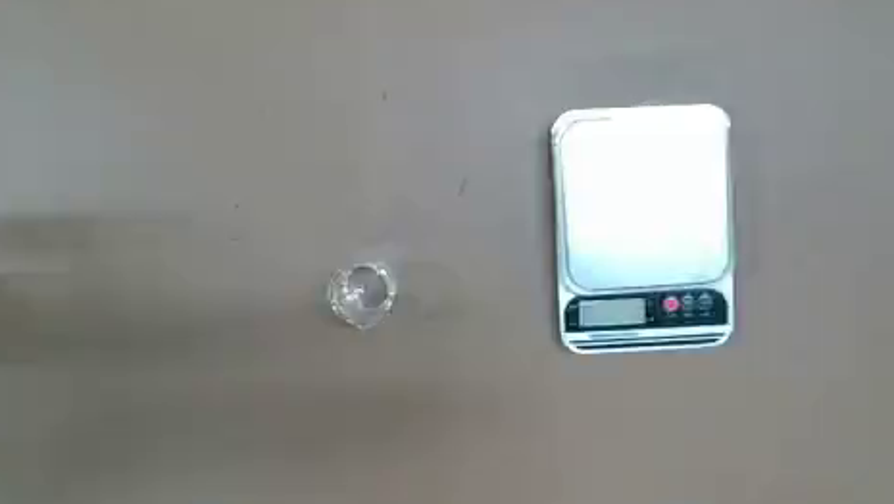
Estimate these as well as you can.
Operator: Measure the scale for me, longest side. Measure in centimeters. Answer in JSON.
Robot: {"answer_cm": 20.1}
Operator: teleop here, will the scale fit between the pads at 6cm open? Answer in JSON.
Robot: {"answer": false}
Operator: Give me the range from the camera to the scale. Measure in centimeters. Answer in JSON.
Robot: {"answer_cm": 60.3}
